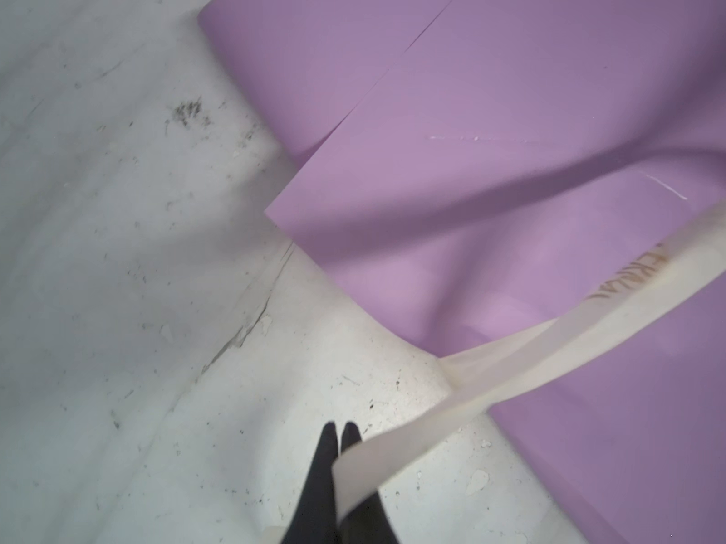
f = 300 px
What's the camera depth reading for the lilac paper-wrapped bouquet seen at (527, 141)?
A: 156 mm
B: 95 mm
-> A: 156 mm
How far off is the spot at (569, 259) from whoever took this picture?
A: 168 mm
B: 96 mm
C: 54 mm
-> A: 168 mm
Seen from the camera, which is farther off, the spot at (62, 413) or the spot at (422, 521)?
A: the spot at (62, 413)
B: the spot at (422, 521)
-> B: the spot at (422, 521)
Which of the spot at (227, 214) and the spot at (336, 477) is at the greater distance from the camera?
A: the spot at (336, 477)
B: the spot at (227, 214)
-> B: the spot at (227, 214)
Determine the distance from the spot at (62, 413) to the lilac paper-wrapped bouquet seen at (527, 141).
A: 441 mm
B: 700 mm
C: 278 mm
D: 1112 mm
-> C: 278 mm
